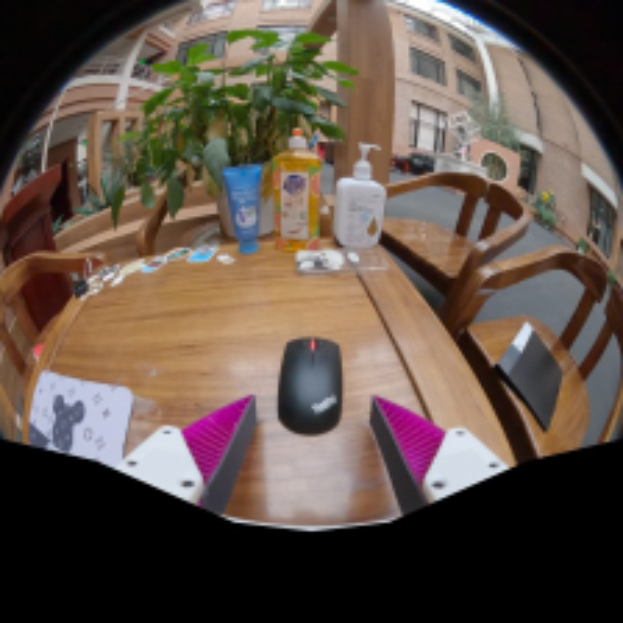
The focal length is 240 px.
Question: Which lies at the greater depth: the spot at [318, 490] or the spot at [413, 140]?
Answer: the spot at [413, 140]

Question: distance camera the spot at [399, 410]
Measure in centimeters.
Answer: It's roughly 13.7 cm from the lens.

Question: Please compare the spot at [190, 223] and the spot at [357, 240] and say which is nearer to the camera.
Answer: The spot at [357, 240].

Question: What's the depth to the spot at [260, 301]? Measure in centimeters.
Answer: 32.1 cm, roughly.

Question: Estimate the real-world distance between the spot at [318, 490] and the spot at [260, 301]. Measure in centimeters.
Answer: Straight line: 24.1 cm.

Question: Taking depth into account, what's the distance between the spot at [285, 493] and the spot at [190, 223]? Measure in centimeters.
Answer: ~149.0 cm

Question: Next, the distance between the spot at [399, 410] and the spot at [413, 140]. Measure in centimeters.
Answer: roughly 826.0 cm

